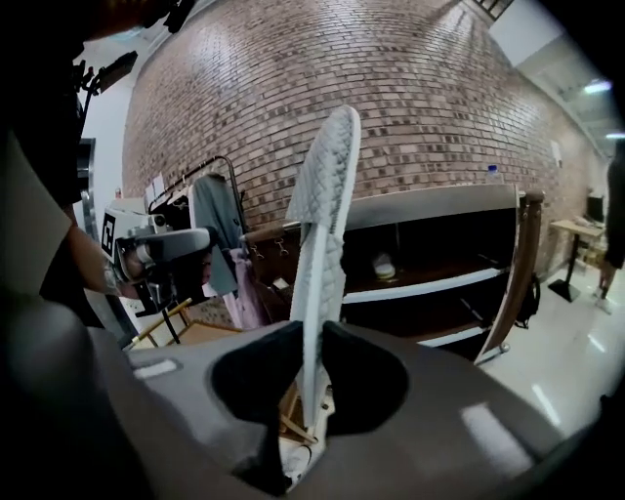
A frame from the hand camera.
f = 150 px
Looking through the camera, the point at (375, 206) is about 36 centimetres away.
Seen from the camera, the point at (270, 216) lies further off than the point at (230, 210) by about 17 centimetres.
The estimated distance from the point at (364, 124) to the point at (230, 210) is 92 centimetres.
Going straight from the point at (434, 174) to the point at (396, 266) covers 66 centimetres.
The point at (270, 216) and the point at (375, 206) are 73 centimetres apart.
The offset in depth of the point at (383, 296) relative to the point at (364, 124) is -22 centimetres.
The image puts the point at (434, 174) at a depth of 69 centimetres.
